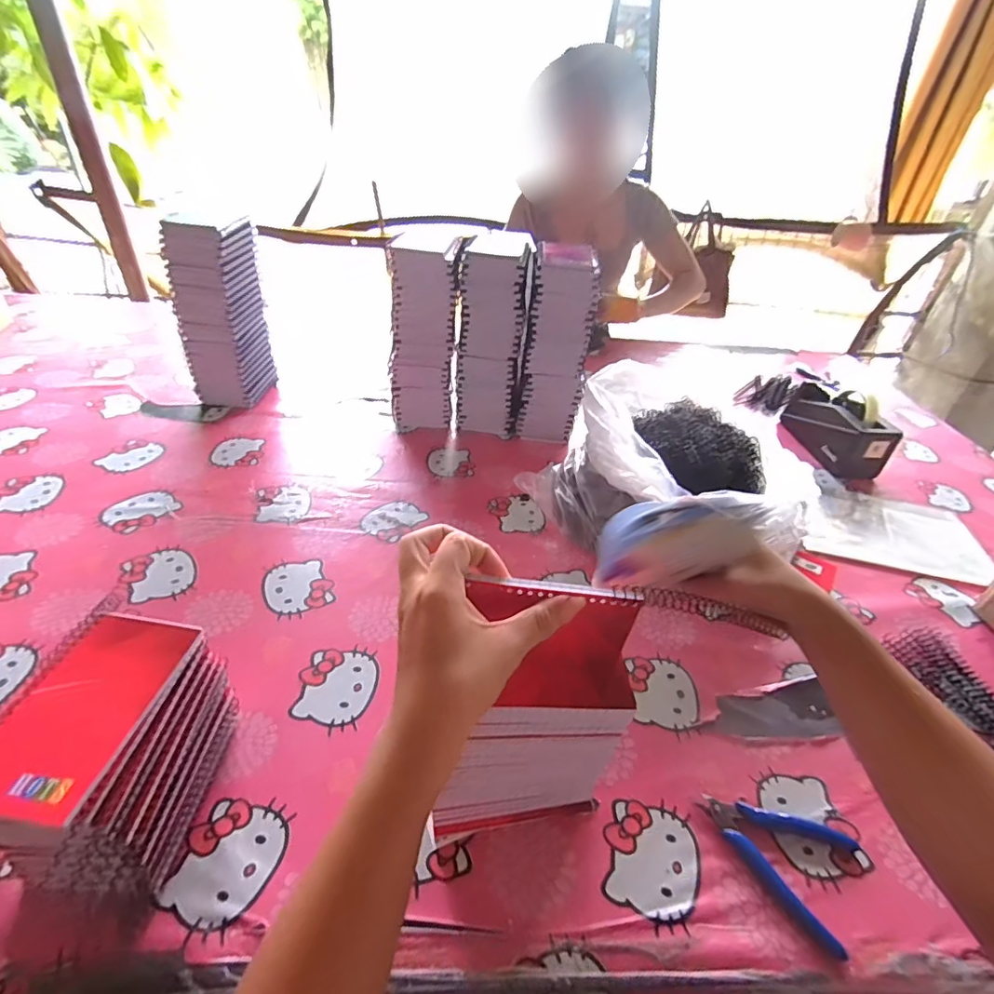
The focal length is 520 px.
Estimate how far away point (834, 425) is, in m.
0.878
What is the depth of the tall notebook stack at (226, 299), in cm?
83.9
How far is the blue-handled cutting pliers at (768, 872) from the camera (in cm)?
41.3
